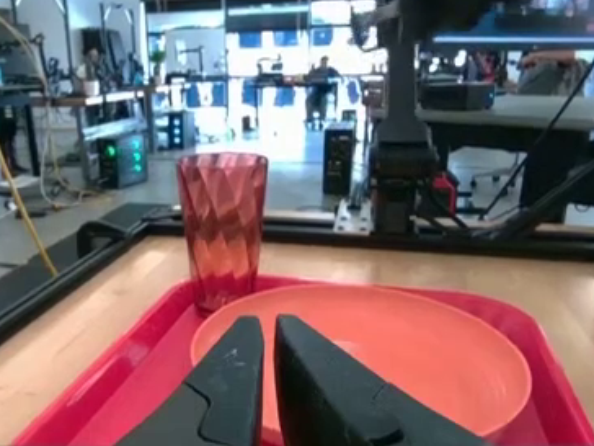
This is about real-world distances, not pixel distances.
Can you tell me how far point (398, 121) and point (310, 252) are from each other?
0.205m

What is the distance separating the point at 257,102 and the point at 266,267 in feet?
13.856

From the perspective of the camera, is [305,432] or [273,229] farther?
[273,229]

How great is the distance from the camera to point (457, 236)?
748 millimetres

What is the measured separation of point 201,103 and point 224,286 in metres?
4.576

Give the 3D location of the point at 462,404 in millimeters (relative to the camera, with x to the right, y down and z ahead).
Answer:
(116, 129, 385)

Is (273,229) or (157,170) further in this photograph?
(157,170)

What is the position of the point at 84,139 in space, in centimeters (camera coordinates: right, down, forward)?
(-172.3, -67.6, 412.1)

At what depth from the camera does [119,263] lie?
661 millimetres

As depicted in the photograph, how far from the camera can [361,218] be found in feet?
2.685

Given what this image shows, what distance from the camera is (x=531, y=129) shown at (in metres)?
1.036

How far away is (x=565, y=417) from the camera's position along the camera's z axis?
1.223 feet

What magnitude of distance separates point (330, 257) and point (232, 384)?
0.644 meters

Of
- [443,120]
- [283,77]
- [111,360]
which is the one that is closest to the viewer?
[111,360]

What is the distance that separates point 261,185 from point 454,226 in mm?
376

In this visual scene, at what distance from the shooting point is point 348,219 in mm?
812

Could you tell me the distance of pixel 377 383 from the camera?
2.98 inches

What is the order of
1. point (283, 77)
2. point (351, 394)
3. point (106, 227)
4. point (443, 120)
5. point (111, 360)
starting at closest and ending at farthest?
point (351, 394) < point (111, 360) < point (106, 227) < point (443, 120) < point (283, 77)

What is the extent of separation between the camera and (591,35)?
1.331 m

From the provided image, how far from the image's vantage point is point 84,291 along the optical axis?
1.886 feet

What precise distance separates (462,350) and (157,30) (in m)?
5.223

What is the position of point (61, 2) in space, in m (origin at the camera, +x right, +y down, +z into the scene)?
(-2.171, -2.034, 4.707)

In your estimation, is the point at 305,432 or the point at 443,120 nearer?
the point at 305,432
